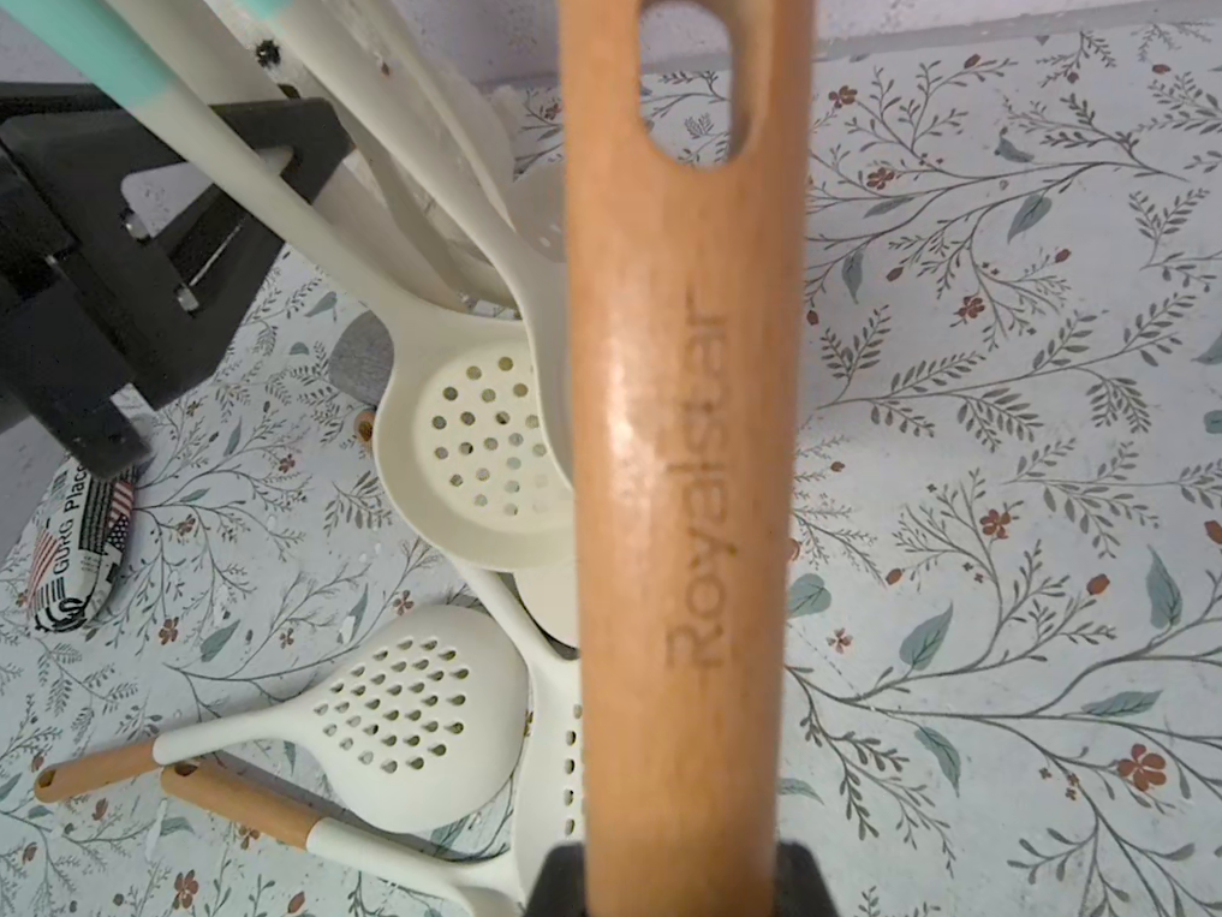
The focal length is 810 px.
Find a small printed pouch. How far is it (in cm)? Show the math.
Pixel: (84, 531)
Edges: (35, 543), (123, 560)
Size in pixels = sqrt((123 - 35)^2 + (560 - 543)^2) = 90 px
Physical size ≈ 6.2 cm
Depth = focal length * physical size / size in pixels = 810 * 6.2 / 90 = 55.8 cm
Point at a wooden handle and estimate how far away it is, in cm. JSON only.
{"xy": [683, 357], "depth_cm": 6.3}
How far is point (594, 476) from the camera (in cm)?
6.7
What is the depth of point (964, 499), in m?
0.385
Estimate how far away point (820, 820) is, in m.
0.348
